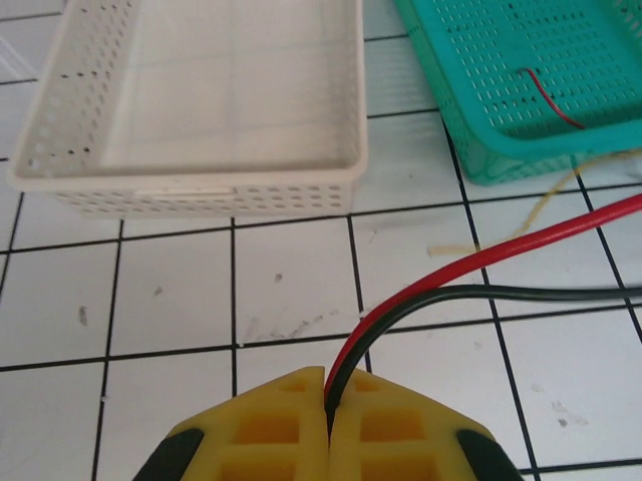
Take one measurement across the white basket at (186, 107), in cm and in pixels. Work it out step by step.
True size ≈ 25.0 cm
Opposite edges: (32, 109), (364, 109)
Size in pixels = 364 - 32 = 332 px
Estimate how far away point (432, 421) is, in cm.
6.7
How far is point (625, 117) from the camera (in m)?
0.352
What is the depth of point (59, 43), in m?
0.323
